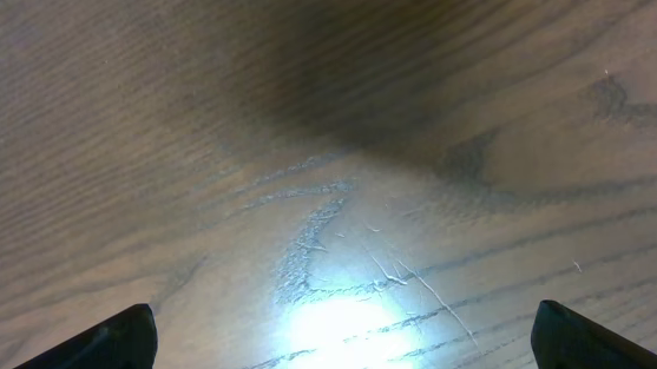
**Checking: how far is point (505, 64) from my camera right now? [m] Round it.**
0.17 meters

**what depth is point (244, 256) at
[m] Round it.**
0.20 meters

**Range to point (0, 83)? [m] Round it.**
0.20 meters

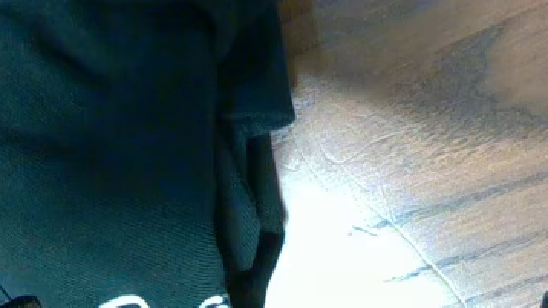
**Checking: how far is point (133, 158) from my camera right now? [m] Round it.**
0.13 meters

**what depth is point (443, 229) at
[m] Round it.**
0.18 meters

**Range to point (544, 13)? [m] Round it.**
0.16 meters

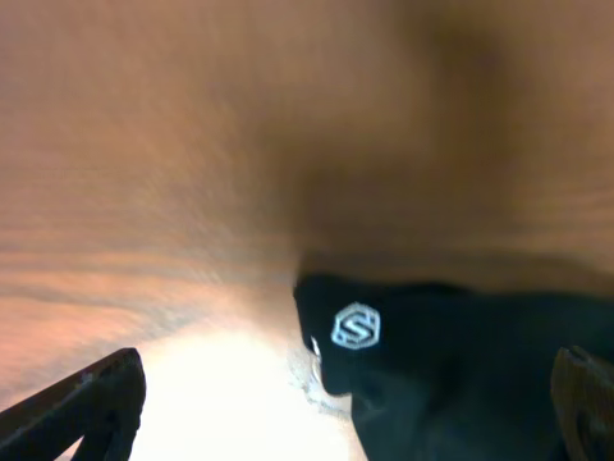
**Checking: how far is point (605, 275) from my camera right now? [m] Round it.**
0.17 meters

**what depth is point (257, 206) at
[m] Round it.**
0.18 meters

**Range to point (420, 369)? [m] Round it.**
0.17 meters

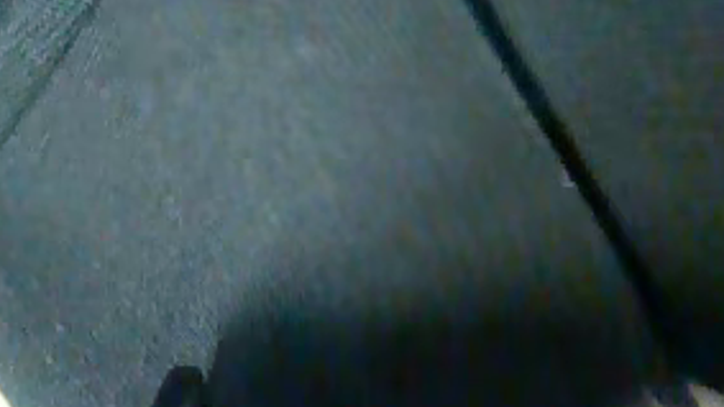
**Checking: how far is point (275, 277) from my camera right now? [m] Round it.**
0.13 meters

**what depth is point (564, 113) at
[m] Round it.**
0.11 meters

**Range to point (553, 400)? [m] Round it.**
0.12 meters

